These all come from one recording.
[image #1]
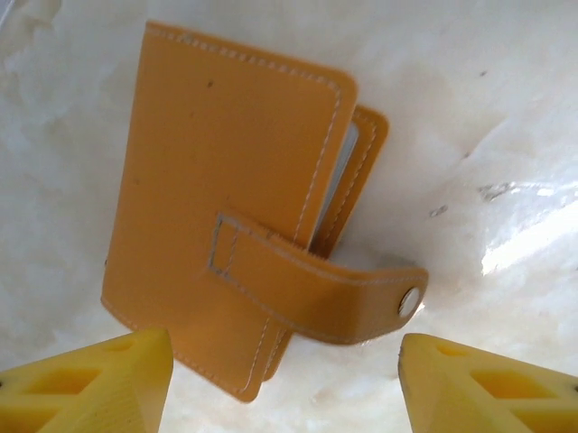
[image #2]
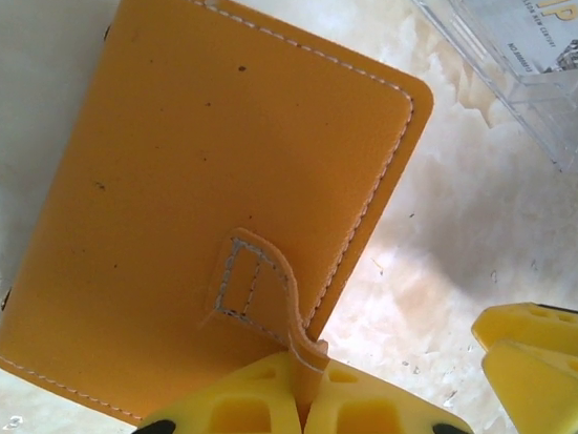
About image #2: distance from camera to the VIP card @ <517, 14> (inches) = 7
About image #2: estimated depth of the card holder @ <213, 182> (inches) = 4
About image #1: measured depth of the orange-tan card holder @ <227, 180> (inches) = 4
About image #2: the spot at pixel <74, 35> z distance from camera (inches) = 4
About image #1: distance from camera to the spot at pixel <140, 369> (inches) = 3
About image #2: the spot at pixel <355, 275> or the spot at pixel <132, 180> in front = spot at pixel <132, 180>
